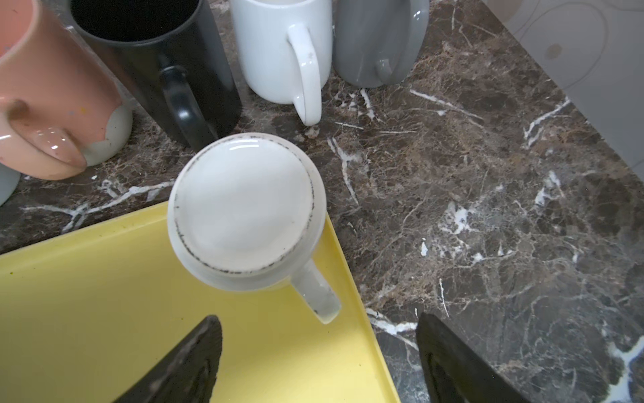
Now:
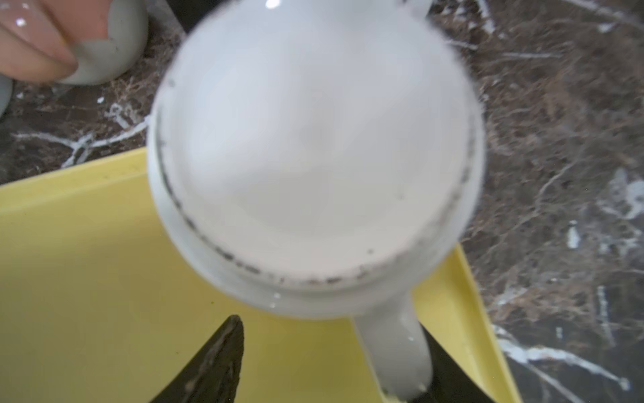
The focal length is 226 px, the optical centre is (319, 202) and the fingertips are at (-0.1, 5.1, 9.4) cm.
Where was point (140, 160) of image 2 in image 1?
[129, 221]
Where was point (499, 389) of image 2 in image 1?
[373, 352]
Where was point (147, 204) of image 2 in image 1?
[133, 251]
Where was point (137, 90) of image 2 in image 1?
[123, 169]
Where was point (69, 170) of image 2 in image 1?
[73, 233]
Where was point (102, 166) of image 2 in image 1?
[98, 228]
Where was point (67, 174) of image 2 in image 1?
[71, 236]
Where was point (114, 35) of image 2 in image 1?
[109, 136]
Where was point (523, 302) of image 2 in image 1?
[393, 294]
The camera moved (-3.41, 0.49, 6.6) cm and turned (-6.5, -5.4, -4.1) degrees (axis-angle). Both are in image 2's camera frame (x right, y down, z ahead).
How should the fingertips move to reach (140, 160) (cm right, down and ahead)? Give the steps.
Same point in image 1: (129, 221)
Lens distortion: small, but non-square pixels can throw off triangulation
Depth ≈ 12.7 cm
Right of the camera ≈ -10.1 cm
Down from the camera ≈ -2.2 cm
From the fingertips = (right, down, depth) − fingertips = (-10.1, -2.2, 12.7) − (-0.1, 5.1, 9.4) = (-10.0, -7.3, 3.3) cm
Is that point where the fingertips would close? no
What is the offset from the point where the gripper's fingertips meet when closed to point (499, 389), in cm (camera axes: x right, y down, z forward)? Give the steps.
Same point in image 1: (373, 352)
Lens distortion: small
Without the rotation = (373, 352) rotated by (6.5, 5.4, 4.1) degrees = (382, 325)
Parallax in x = 382 − 499 = -117 px
Pixels from centre = 382 − 319 = 63 px
Depth = (focal length × move right − pixels from centre × move ahead) / parallax = (226 × (-3.41) − 63 × 6.6) / (-117) = (-770.66 − 415.8) / (-117) = -1186.46 / (-117) = 10.1 cm
Right of the camera ≈ 8.1 cm
Down from the camera ≈ 7.8 cm
From the fingertips = (right, down, depth) − fingertips = (8.1, 7.8, 10.1) − (-0.1, 5.1, 9.4) = (8.2, 2.7, 0.7) cm
Is that point where the fingertips would close? no
